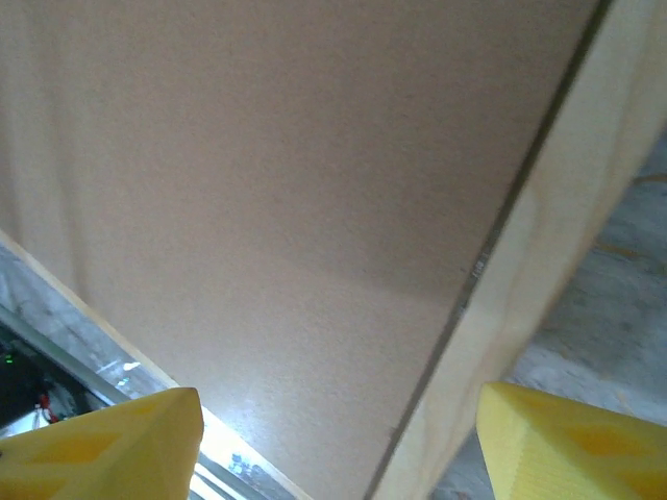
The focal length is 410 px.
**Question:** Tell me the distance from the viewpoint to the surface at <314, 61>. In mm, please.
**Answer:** 107 millimetres

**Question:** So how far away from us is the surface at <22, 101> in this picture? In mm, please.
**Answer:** 206 millimetres

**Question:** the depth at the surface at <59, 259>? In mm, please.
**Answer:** 246 millimetres

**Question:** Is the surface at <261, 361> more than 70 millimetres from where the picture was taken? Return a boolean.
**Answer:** true

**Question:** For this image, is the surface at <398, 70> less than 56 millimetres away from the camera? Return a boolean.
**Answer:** false

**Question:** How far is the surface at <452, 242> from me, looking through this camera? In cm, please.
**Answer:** 10.1 centimetres

